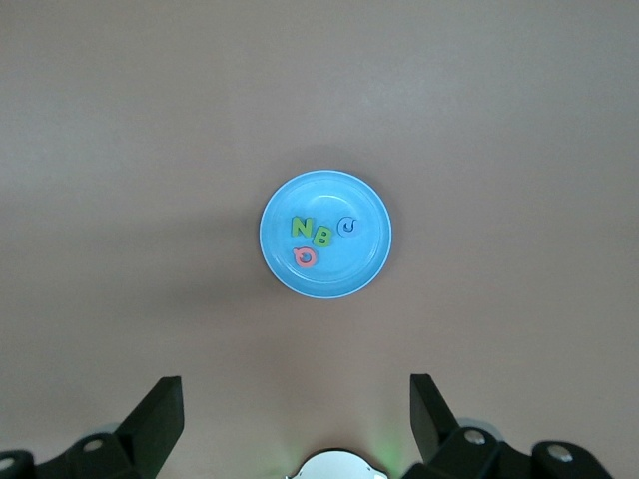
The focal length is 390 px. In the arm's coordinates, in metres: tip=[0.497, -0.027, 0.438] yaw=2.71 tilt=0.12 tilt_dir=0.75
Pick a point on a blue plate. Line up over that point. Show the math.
Blue plate: at (324, 227)
Where the gripper would land: (325, 215)
Offset right in the picture ≈ 0.000 m
Offset up in the picture ≈ -0.019 m
Picture right, in the arm's axes = (cos(yaw), sin(yaw)) = (cos(2.71), sin(2.71)) = (-0.908, 0.418)
Picture up, in the arm's axes = (-sin(yaw), cos(yaw)) = (-0.418, -0.908)
Move = offset right · picture right + offset up · picture up = 0.000 · (-0.908, 0.418) + (-0.019) · (-0.418, -0.908) = (0.008, 0.017) m
New position = tip + move = (0.497, -0.027) + (0.008, 0.017) = (0.505, -0.010) m
Length of the move = √(0.008² + 0.017²) = 0.019 m
Lined up before the move (within 0.02 m)? 0.019 < 0.02, so yes
